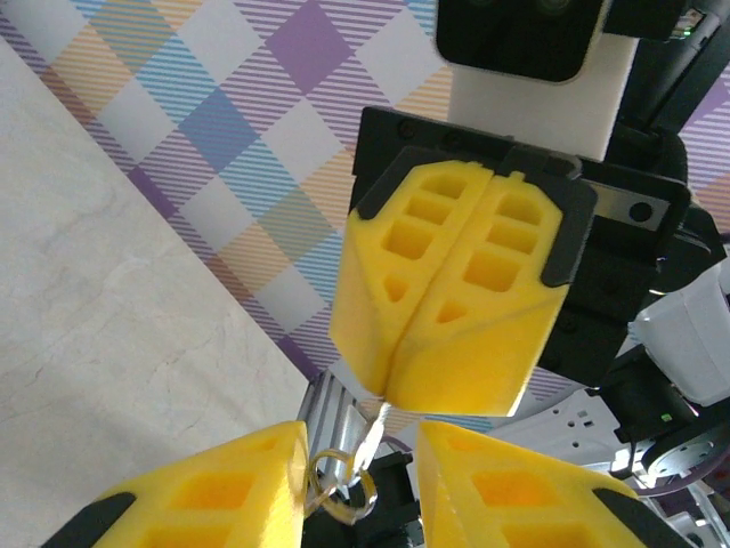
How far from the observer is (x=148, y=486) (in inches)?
2.60

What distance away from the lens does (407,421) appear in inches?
30.92

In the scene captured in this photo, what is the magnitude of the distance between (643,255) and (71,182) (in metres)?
0.57

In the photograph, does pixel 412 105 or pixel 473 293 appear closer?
pixel 473 293

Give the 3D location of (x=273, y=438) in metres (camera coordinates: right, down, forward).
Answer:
(-0.016, 0.030, 0.082)

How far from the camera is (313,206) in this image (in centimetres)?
67.7

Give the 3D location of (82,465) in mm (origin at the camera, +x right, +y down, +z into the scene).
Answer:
(-210, 144, 337)

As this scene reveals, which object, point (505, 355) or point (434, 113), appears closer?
point (505, 355)

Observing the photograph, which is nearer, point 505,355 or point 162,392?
point 505,355

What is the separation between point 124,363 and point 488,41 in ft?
1.40

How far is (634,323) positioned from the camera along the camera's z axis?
30.5 centimetres

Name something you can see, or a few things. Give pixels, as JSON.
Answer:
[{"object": "key ring", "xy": [338, 485]}]

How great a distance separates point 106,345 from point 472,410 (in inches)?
16.54

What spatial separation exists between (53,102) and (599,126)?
0.66 m

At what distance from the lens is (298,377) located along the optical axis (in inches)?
26.43

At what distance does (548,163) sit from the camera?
120 millimetres

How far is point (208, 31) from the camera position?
0.61m

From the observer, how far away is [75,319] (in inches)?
16.13
